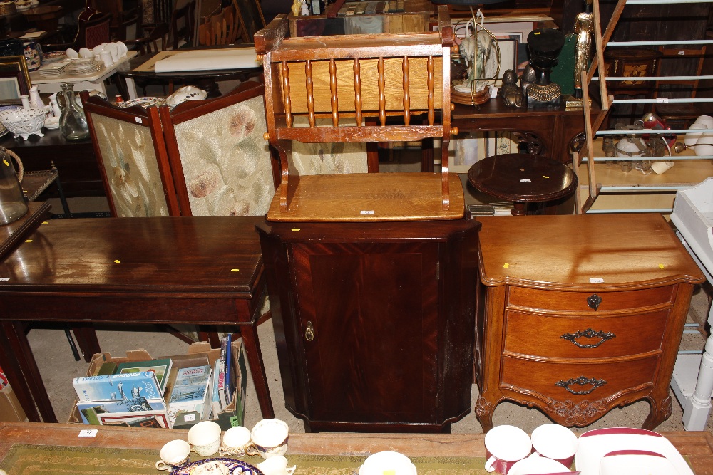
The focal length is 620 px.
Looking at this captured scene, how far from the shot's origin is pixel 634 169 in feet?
10.2

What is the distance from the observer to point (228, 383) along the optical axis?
248 cm

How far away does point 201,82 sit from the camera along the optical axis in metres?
4.43

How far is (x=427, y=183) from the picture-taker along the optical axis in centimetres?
228

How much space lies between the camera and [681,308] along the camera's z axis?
2113 millimetres

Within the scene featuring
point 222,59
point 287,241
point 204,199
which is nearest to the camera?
point 287,241

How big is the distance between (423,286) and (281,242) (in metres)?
0.50

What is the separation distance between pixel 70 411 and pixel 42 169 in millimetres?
1644

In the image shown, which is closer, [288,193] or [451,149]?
[288,193]

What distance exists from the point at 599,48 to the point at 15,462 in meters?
2.71

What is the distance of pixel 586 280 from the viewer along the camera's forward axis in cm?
202

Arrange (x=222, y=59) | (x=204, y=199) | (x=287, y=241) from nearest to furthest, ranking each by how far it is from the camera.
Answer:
1. (x=287, y=241)
2. (x=204, y=199)
3. (x=222, y=59)

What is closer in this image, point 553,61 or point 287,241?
point 287,241

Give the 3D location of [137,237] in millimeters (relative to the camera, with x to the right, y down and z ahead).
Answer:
(-873, 0, 2451)

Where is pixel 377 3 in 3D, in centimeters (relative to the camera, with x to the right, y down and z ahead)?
(12, -134, 351)

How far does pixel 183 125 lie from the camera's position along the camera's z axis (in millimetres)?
2645

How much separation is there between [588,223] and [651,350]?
1.68 ft

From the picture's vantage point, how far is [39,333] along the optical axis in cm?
335

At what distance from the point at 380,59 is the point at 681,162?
1999 millimetres

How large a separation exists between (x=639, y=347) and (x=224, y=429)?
5.23 ft

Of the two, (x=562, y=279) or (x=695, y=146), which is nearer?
(x=562, y=279)

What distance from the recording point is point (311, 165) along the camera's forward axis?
304 cm

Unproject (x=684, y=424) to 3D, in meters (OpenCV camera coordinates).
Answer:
(1.32, 0.76, 2.48)
